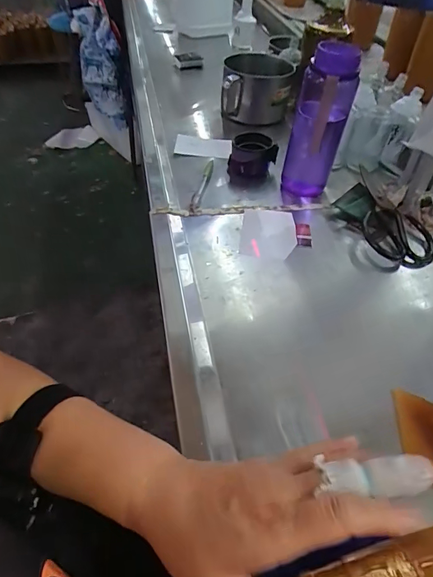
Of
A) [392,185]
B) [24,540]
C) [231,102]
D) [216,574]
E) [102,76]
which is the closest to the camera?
[216,574]

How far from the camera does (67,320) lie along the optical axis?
1.113 metres

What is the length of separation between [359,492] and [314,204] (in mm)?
439

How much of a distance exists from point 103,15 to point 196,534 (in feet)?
3.515

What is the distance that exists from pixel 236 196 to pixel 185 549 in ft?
1.552

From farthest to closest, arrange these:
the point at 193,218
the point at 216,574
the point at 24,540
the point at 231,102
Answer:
the point at 231,102 > the point at 193,218 > the point at 24,540 > the point at 216,574

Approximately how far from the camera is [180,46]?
1068mm

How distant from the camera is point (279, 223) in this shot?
0.547 m

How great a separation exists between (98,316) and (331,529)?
98.5 cm

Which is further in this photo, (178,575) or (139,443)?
(139,443)

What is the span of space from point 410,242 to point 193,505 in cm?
45.9

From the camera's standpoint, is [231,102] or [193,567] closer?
[193,567]

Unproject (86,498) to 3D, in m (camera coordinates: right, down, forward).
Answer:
(-0.085, 0.137, 0.260)

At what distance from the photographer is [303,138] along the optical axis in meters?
0.547

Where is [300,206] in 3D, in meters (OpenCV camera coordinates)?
(0.124, -0.120, 0.587)

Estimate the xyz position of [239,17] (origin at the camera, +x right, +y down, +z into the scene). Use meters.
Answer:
(0.052, -0.603, 0.886)

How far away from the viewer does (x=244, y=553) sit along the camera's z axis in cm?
21.3

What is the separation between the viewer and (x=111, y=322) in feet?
3.625

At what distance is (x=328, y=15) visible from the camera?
2.201ft

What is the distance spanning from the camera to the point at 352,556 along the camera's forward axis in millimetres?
211

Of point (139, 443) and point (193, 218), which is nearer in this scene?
point (139, 443)

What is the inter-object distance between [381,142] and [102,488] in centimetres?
65.9

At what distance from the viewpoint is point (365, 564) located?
0.659 ft
